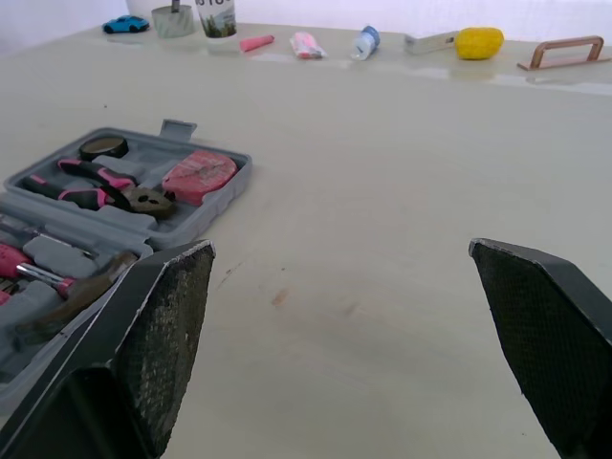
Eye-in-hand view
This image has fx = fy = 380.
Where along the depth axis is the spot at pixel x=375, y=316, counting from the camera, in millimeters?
221

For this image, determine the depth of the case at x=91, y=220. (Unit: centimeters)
27.7

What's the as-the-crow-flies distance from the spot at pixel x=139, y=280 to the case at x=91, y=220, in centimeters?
24.6

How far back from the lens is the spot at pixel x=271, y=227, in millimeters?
286

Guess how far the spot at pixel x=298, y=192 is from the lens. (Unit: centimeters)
31.5

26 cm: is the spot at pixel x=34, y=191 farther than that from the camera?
Yes

